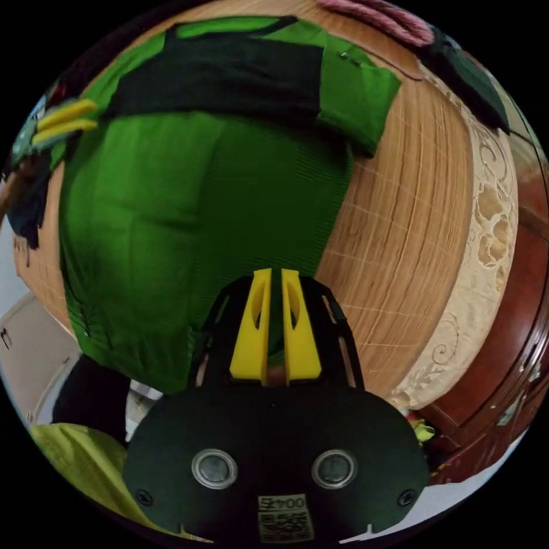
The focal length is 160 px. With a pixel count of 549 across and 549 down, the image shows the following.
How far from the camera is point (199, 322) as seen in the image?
0.195 m

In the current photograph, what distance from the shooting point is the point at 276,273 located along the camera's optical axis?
18.0 cm

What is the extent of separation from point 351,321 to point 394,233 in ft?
0.439

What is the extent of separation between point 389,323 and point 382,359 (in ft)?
0.283

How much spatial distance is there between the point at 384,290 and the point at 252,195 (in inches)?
8.18

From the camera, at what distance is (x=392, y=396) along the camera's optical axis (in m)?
0.288

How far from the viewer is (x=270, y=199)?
0.158m

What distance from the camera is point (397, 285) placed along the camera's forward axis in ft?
0.654

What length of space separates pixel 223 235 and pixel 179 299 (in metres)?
0.100

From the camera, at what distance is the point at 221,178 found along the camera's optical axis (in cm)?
14.7

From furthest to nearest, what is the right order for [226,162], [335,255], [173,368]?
[173,368], [335,255], [226,162]

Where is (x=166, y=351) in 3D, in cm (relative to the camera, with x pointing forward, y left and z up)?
(21.0, 17.3, -12.1)

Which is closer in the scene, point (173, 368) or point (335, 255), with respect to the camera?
point (335, 255)

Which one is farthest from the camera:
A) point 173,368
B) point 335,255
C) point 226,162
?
point 173,368

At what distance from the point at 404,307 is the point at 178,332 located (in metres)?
0.344

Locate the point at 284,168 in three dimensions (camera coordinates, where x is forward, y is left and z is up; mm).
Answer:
(147, -10, 107)

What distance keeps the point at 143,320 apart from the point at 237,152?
255 millimetres

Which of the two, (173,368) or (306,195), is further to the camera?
(173,368)

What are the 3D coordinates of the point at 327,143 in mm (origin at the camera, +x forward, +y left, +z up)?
(138, -55, 140)

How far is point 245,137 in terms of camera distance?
0.133 metres

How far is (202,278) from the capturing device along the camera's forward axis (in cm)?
18.0

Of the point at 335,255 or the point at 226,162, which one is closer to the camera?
the point at 226,162

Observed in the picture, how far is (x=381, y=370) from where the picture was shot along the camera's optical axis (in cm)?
25.1
